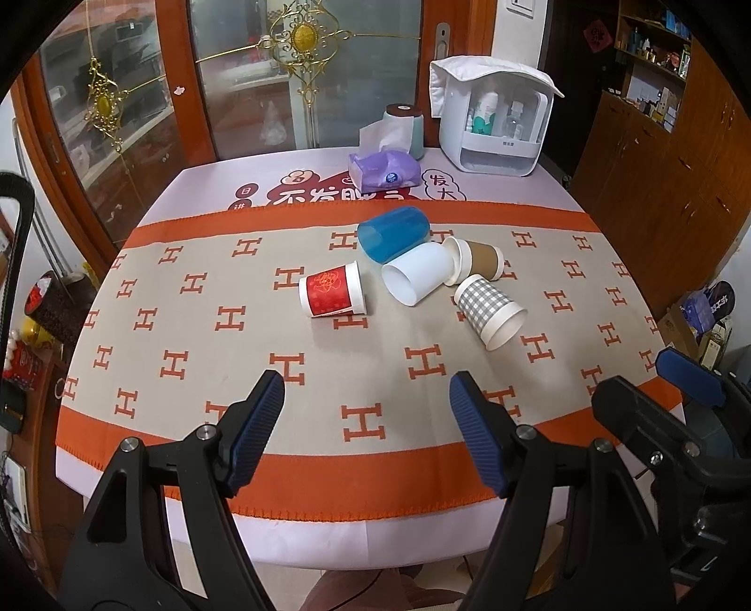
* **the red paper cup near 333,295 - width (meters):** 0.081
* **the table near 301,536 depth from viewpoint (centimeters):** 22.9
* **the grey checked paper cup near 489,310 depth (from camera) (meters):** 0.343
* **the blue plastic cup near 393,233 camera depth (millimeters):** 436
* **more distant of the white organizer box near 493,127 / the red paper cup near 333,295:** white organizer box
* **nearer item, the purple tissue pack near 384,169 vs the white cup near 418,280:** white cup
